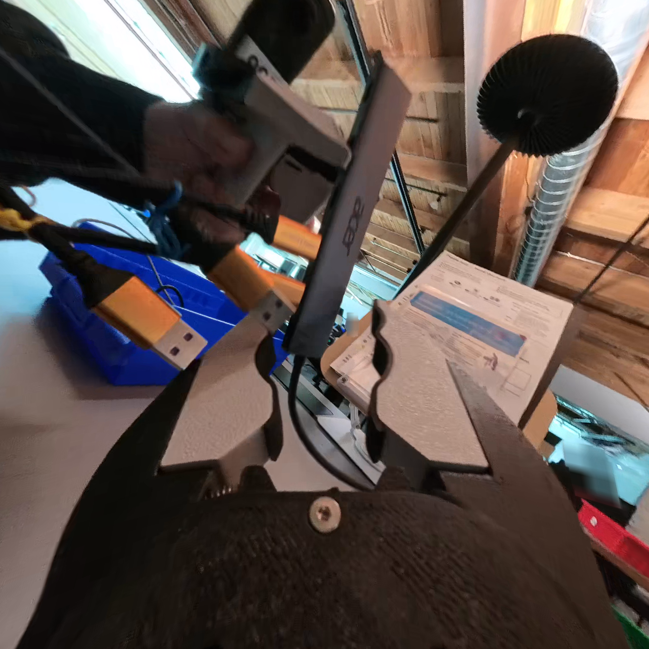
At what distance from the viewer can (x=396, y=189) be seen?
4.895 meters

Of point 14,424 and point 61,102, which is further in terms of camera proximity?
point 14,424

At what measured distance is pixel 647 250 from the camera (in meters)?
2.941

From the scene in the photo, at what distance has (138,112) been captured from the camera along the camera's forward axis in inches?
6.66

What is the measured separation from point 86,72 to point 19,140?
57 millimetres

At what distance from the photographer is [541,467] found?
0.200 feet

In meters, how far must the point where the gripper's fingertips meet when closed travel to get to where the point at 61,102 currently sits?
0.194

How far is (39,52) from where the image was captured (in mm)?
160

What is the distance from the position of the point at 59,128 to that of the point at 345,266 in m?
0.195

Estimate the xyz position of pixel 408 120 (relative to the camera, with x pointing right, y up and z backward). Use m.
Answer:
(1.040, 2.531, -3.384)

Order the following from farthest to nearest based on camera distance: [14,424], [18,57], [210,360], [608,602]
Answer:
[14,424] > [18,57] > [210,360] > [608,602]

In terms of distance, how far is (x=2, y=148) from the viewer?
0.513 ft

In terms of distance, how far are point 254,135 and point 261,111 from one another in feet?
0.055

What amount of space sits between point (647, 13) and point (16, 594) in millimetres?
2265

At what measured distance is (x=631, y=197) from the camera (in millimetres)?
2542

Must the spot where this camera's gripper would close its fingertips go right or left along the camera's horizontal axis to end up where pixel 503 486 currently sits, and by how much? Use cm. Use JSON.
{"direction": "right", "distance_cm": 3.8}

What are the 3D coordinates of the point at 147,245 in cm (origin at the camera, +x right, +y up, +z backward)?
(-7.4, 3.3, -11.4)

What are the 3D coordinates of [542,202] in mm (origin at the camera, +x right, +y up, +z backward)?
(1767, 990, -2205)

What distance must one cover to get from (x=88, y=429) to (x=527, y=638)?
0.277 metres

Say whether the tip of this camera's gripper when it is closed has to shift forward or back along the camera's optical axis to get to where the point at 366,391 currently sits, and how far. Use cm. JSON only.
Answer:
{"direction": "forward", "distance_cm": 29.8}

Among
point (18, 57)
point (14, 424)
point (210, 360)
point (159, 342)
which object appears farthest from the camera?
point (14, 424)

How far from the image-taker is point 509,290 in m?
0.588

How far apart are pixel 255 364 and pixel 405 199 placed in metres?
4.634

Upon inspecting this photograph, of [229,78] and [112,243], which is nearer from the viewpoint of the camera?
[112,243]

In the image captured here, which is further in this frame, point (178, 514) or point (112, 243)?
point (112, 243)

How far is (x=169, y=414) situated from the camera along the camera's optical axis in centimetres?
7.2

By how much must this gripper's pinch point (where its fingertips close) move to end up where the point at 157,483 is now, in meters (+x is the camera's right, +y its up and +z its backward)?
(-0.035, -0.048, 0.095)
